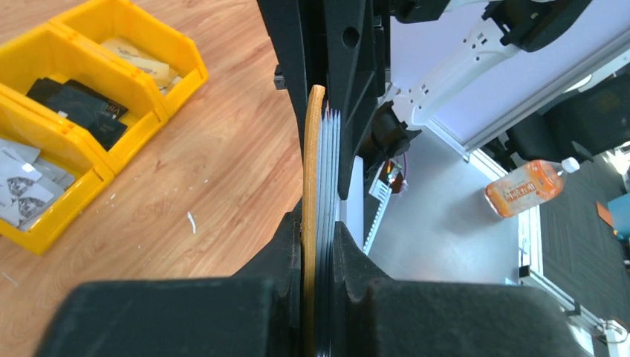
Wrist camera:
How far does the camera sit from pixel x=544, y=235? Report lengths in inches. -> 96.0
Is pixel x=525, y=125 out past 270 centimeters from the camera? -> No
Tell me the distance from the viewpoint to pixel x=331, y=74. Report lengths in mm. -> 158
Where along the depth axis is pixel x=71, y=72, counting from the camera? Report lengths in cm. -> 45.6
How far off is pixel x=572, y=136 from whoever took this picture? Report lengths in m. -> 2.130
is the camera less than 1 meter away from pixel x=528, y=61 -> Yes
